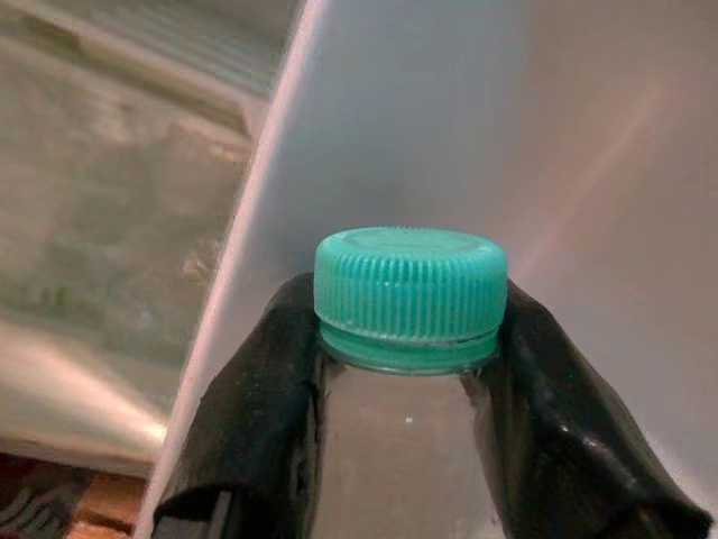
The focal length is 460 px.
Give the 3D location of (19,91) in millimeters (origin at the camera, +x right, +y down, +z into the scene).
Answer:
(-202, -103, 266)

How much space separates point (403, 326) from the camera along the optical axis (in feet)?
0.212

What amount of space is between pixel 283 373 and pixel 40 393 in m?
0.317

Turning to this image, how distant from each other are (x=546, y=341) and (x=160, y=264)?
0.323m

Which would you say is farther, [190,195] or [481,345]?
[190,195]

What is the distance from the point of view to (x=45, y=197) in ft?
1.000

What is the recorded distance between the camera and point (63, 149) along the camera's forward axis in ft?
0.943

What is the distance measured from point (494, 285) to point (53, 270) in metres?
0.365

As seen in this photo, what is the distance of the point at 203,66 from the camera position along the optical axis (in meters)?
0.255

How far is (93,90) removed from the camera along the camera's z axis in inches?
10.47

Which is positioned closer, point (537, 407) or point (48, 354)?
point (537, 407)

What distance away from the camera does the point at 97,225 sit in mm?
318

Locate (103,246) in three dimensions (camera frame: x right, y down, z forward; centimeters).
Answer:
(-18.8, -1.4, 32.7)

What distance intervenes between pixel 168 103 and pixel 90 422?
214 mm

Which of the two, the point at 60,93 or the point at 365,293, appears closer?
the point at 365,293

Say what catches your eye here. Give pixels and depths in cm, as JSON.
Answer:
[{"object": "teal cap", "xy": [408, 293], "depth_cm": 6.4}]

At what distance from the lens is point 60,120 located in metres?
0.276

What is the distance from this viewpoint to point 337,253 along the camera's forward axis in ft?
0.227
